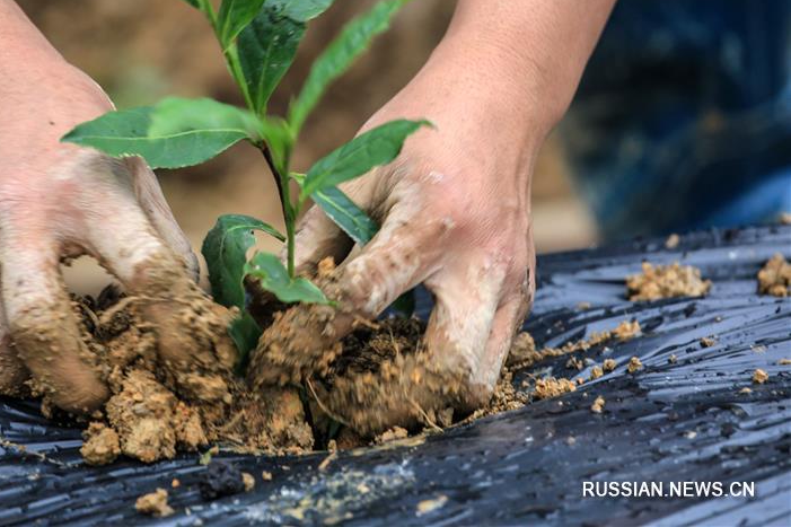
Along the camera's viewing axis, the green leaf near <156, 145> is 57 centimetres out.
In the real world, the longest dimension of the green leaf near <156, 145> is about 7 centimetres.
